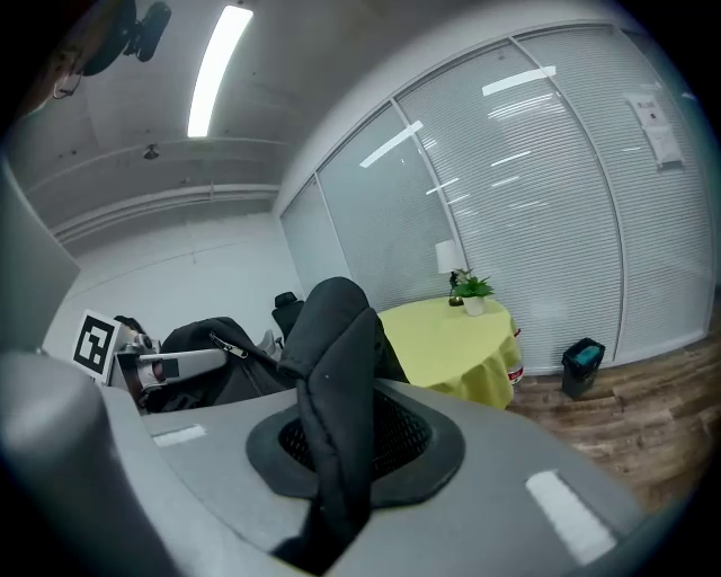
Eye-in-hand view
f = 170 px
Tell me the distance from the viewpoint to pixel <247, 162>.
85.8 in
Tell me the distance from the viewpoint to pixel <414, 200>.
47.5 in
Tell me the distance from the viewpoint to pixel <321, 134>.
60.5 in
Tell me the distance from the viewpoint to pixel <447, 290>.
48.8 in
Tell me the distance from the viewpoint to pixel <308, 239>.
86.2 in
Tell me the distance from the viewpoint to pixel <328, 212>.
70.9 in
